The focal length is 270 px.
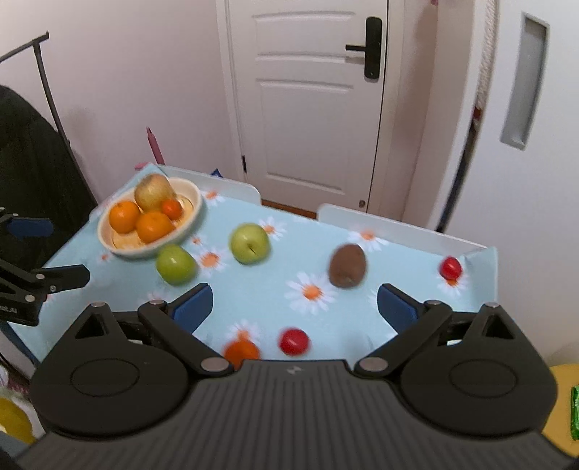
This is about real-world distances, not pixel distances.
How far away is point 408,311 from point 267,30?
1.31 metres

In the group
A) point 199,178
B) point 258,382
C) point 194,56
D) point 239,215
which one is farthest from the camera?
point 194,56

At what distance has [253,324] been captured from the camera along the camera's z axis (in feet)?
0.98

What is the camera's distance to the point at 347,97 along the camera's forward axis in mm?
1084

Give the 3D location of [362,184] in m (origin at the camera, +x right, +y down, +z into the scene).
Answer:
(0.347, -0.206, 1.342)

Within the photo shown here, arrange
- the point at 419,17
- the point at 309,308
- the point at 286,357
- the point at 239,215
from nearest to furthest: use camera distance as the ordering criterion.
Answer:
the point at 286,357, the point at 309,308, the point at 239,215, the point at 419,17

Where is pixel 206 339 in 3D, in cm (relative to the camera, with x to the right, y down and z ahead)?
(-10.2, 13.3, 28.1)

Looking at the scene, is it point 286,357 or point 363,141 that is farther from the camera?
point 363,141

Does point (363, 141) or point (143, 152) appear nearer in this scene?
point (143, 152)

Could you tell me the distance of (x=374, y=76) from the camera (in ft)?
3.15

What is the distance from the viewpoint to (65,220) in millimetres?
549

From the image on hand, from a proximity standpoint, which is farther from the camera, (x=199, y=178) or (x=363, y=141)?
(x=363, y=141)

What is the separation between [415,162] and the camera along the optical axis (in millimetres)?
1132

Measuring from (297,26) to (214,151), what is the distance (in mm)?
784

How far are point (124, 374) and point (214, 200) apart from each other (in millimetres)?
452

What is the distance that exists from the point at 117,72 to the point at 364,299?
3.425 feet

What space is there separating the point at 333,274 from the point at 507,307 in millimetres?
470

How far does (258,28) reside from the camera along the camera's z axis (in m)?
1.01

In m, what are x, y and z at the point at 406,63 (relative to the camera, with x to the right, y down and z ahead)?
(0.451, -0.646, 0.872)

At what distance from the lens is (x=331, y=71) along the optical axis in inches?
40.78

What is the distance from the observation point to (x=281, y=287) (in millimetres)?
340

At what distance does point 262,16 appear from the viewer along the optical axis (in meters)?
0.96

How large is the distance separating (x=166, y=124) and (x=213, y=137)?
35.0 cm
